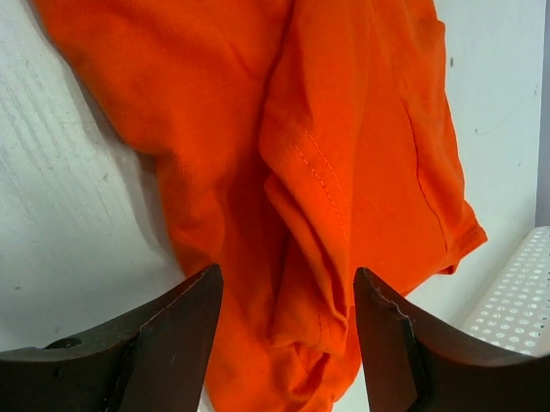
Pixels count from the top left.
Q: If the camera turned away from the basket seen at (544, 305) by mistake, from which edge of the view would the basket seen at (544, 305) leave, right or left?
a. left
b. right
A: b. right
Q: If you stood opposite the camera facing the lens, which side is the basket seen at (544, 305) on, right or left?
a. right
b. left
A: b. left
